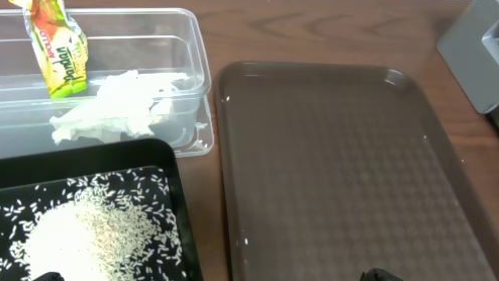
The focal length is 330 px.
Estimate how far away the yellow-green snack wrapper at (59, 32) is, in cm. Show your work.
Actual span ≈ 5.2 cm
Endpoints: (32, 45), (77, 25)
Span in the image = √((77 - 32)² + (45 - 25)²) = 49 px
Depth = focal length · actual span / span in the image = 330 · 5.2 / 49 = 35.0 cm
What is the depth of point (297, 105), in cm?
44.7
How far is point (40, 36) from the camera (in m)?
0.348
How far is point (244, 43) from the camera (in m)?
0.502
